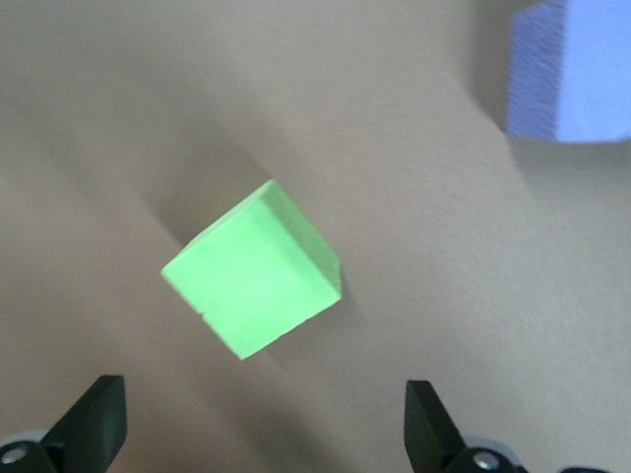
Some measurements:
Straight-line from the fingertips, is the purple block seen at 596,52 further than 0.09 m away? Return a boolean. true
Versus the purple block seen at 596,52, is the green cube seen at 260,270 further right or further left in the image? left
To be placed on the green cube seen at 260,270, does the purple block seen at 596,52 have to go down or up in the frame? down
